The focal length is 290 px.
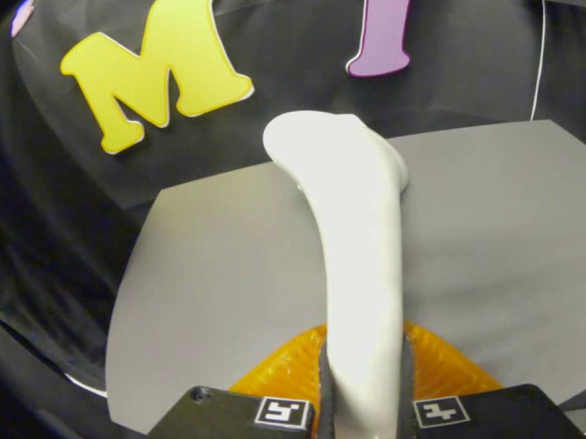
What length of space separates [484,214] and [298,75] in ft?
1.592

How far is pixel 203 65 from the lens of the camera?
0.452 m

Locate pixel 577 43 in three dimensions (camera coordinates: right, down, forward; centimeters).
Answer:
(52.3, -41.9, 23.3)

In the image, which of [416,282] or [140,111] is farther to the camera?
[140,111]

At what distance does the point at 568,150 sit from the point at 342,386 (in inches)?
14.46

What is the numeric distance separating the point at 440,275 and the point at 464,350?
0.061 m

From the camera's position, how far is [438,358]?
95 millimetres

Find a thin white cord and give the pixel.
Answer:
[540, 63]

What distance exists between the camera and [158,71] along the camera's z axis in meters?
0.431

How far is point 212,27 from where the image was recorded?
0.394 metres

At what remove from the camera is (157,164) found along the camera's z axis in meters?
0.595

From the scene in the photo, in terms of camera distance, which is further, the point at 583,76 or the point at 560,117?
the point at 560,117

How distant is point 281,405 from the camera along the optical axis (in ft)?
0.236

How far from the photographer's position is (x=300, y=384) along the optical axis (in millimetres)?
93

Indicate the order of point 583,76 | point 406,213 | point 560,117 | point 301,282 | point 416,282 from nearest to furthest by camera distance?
point 416,282, point 301,282, point 406,213, point 583,76, point 560,117

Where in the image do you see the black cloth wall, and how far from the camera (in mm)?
(290, 45), 461 mm

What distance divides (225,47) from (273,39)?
92mm

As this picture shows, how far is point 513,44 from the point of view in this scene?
15.23 inches

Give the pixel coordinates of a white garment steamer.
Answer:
(360, 240)

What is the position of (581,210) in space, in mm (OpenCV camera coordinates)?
(243, -6, 154)
